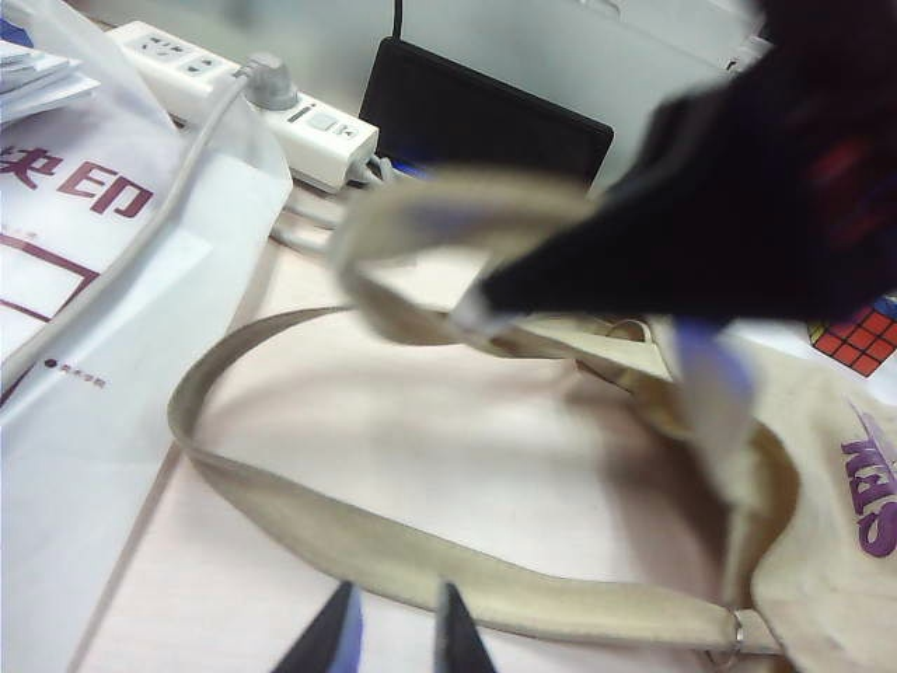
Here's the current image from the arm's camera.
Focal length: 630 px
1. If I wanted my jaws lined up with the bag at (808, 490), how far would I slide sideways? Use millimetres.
165 mm right
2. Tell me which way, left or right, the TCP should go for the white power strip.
left
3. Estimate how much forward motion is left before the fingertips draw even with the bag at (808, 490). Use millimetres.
158 mm
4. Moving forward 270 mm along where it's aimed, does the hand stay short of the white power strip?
yep
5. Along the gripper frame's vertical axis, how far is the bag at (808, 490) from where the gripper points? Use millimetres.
122 mm down
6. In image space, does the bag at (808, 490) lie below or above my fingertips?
above
